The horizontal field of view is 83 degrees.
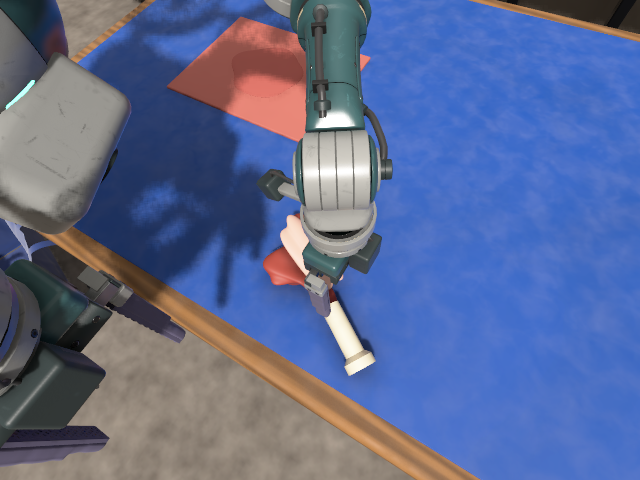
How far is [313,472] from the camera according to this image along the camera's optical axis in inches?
43.35

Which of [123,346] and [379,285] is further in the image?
[123,346]

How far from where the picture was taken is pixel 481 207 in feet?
2.007

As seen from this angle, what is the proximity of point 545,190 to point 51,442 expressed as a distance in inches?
27.82

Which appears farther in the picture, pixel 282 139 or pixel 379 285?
pixel 282 139

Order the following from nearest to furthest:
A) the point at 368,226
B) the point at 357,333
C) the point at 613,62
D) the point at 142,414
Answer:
the point at 368,226, the point at 357,333, the point at 613,62, the point at 142,414

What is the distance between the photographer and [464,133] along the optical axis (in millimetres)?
688

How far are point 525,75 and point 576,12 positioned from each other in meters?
1.690

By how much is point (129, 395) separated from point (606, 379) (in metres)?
1.320

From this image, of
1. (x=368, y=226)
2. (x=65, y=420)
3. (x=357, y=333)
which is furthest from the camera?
(x=357, y=333)

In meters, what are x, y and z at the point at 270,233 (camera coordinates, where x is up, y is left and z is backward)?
(0.011, 0.084, -0.615)

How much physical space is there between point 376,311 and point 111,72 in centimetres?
80.6

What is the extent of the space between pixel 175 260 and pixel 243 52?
51.7 centimetres

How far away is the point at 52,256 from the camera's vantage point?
1.494 meters

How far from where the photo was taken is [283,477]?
43.32 inches

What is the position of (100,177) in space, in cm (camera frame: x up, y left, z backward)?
(5.3, 18.7, -31.0)

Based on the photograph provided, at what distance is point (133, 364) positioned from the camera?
4.218 ft

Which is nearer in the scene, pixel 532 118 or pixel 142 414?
pixel 532 118

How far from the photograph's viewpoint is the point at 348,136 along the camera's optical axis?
25.7 centimetres

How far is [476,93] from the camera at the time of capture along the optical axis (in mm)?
734

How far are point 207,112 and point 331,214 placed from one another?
0.573 m

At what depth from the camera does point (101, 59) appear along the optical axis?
86.5 centimetres

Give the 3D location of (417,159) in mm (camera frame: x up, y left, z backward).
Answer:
(147, -178, -667)
